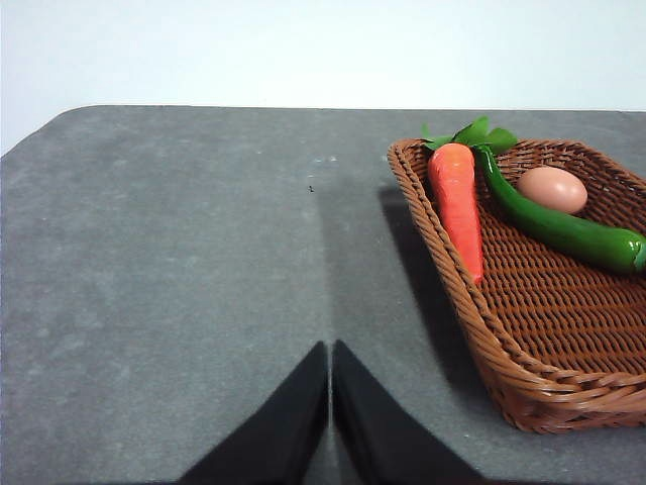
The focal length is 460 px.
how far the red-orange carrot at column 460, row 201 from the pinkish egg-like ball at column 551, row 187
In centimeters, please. approx. 10 cm
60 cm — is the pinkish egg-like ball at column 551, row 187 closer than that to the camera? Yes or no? yes
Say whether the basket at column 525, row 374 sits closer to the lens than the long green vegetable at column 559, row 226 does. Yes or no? yes
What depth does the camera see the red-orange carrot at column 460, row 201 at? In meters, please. approx. 0.36 m
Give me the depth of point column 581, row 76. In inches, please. approx. 29 in
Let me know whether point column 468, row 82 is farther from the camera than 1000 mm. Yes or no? no
